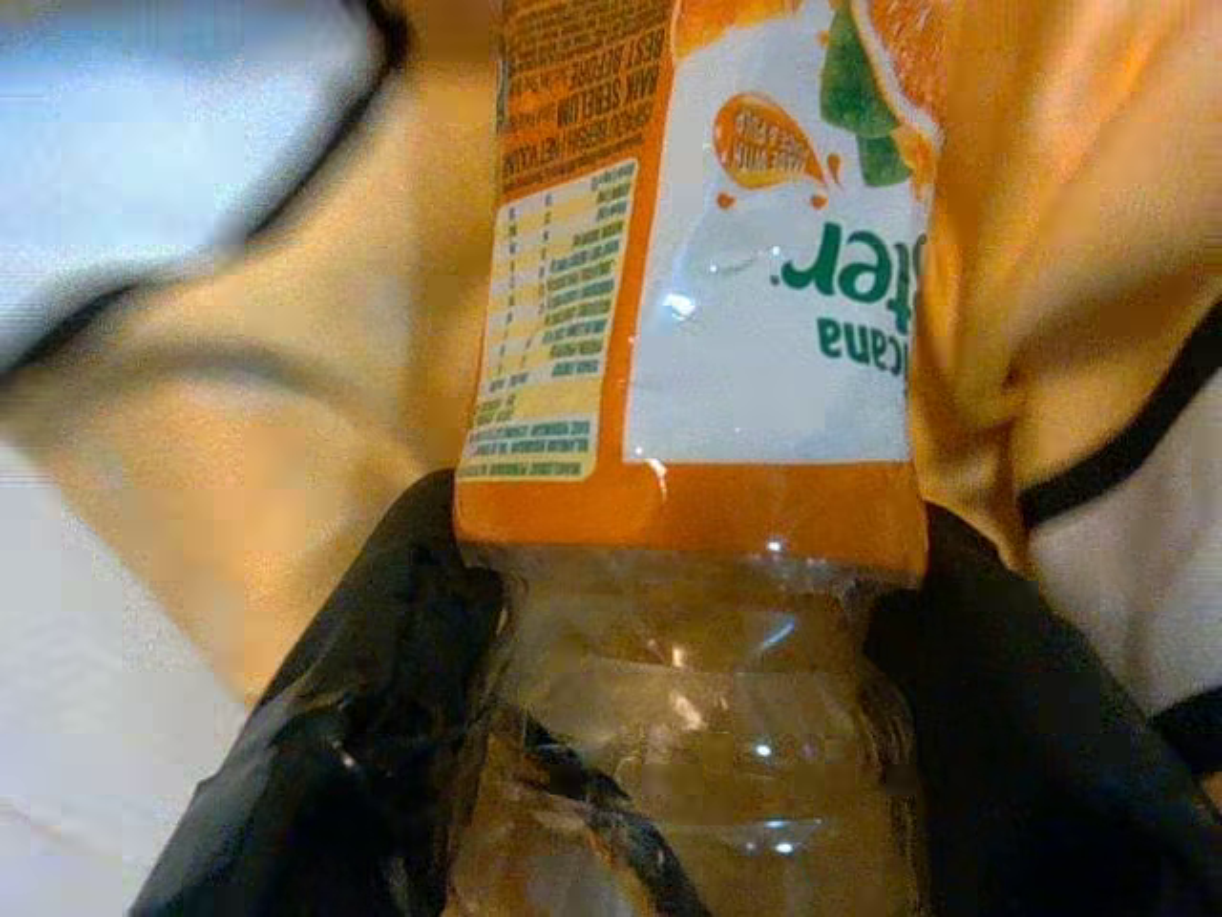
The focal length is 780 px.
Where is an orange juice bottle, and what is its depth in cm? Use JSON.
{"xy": [690, 488], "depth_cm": 6.5}
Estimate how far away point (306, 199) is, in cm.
9.4
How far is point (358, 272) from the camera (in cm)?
9.5
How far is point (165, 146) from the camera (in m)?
0.093
